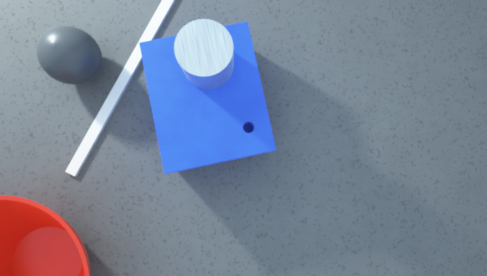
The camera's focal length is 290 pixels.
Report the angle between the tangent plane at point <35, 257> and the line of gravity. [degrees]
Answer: ~90°.
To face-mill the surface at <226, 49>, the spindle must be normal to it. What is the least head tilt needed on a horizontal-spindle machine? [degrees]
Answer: ~90°.
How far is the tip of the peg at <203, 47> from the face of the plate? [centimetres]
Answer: ~4.6 centimetres.
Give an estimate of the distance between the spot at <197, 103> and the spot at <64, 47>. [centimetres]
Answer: ~15.6 centimetres.
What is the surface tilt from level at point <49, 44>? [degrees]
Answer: ~8°.
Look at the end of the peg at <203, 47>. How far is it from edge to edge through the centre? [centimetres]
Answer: ~5.4 centimetres.
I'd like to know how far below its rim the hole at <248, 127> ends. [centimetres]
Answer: ~1.7 centimetres.
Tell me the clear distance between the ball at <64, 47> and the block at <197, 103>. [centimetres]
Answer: ~5.8 centimetres.
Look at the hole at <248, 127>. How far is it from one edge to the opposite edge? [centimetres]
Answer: ~1.2 centimetres.
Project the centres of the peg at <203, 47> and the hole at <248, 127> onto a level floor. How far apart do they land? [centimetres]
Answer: ~8.1 centimetres.
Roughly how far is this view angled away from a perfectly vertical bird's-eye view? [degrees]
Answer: ~5°.
